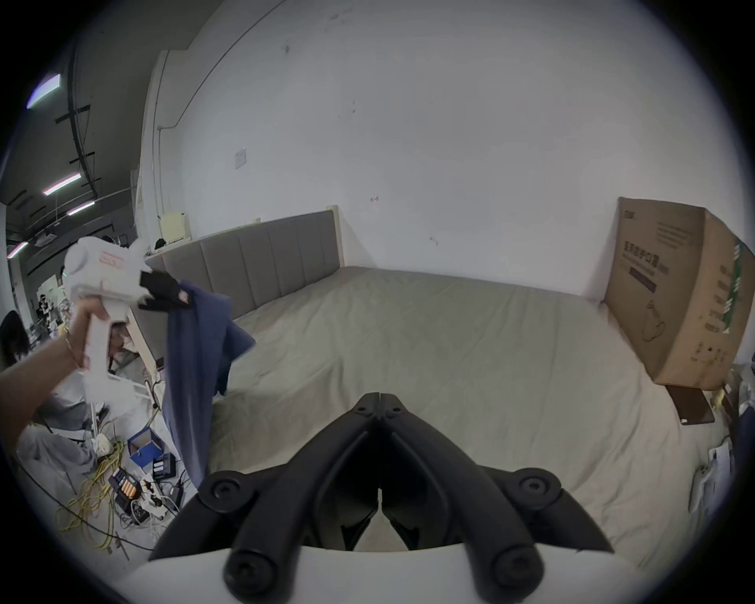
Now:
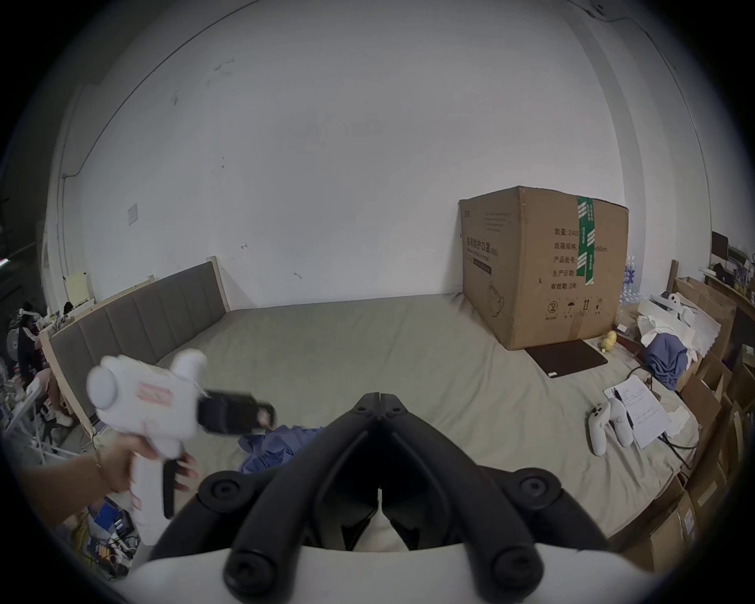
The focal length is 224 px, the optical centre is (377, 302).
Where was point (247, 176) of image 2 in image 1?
[384, 124]
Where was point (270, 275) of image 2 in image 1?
[400, 236]
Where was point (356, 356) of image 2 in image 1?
[516, 353]
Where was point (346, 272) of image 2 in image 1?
[490, 248]
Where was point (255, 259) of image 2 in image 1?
[385, 215]
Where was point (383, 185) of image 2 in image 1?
[545, 159]
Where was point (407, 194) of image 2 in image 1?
[569, 175]
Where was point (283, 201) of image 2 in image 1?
[427, 155]
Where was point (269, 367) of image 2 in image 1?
[407, 345]
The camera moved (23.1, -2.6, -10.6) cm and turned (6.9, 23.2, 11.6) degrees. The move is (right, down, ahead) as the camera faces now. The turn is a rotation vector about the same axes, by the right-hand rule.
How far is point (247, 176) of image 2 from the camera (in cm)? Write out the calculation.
In image 1: (384, 124)
Lens distortion: too large to triangulate
Depth by eye ≈ 102.6 cm
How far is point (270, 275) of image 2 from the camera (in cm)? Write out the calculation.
In image 1: (400, 236)
Lens distortion: too large to triangulate
Depth by eye ≈ 123.3 cm
